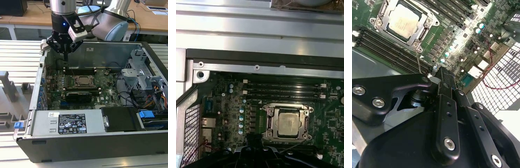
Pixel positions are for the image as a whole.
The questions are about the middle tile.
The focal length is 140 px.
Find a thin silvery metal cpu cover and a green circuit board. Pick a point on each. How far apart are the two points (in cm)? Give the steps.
Thin silvery metal cpu cover: pixel (287, 106), depth ≈ 27.2 cm
Green circuit board: pixel (332, 122), depth ≈ 27.7 cm
Gap across the image ≈ 10.0 cm
Depth gap = 27.7 - 27.2 = 0.5 cm
Distance = √(gap across the image² + depth gap²) = √(10.0² + 0.5²) = 10.0 cm
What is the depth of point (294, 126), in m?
0.267
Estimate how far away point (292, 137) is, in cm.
27.1
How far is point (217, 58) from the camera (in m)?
0.122
